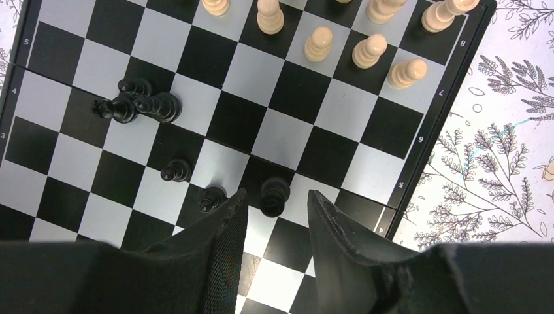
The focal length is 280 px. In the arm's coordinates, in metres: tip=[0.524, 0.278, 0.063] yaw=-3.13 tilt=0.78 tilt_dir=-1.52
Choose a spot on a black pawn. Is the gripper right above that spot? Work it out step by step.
Black pawn: pixel (276, 188)
Where the gripper would land: (280, 185)
Offset right in the picture ≈ -0.002 m
Offset up in the picture ≈ -0.002 m
Picture right, in the arm's axes = (cos(yaw), sin(yaw)) = (cos(-3.13), sin(-3.13)) = (-1.000, -0.012)
Picture up, in the arm's axes = (-sin(yaw), cos(yaw)) = (0.012, -1.000)
Move = offset right × picture right + offset up × picture up = -0.002 × (-1.000, -0.012) + (-0.002) × (0.012, -1.000) = (0.002, 0.002) m
Target = tip + move = (0.524, 0.278) + (0.002, 0.002) = (0.526, 0.280) m
Length of the move = √(0.002² + 0.002²) = 0.003 m
Lined up (within 0.02 m)? 0.003 < 0.02, so yes
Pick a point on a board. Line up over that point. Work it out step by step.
Board: pixel (287, 117)
Where the gripper would land: (280, 185)
Offset right in the picture ≈ 0.005 m
Offset up in the picture ≈ 0.042 m
Picture right, in the arm's axes = (cos(yaw), sin(yaw)) = (cos(-3.13), sin(-3.13)) = (-1.000, -0.012)
Picture up, in the arm's axes = (-sin(yaw), cos(yaw)) = (0.012, -1.000)
Move = offset right × picture right + offset up × picture up = 0.005 × (-1.000, -0.012) + 0.042 × (0.012, -1.000) = (-0.004, -0.042) m
Target = tip + move = (0.524, 0.278) + (-0.004, -0.042) = (0.520, 0.236) m
Length of the move = √((-0.004)² + (-0.042)²) = 0.042 m
Lined up before moving (within 0.02 m)? 0.042 ≥ 0.02, so no
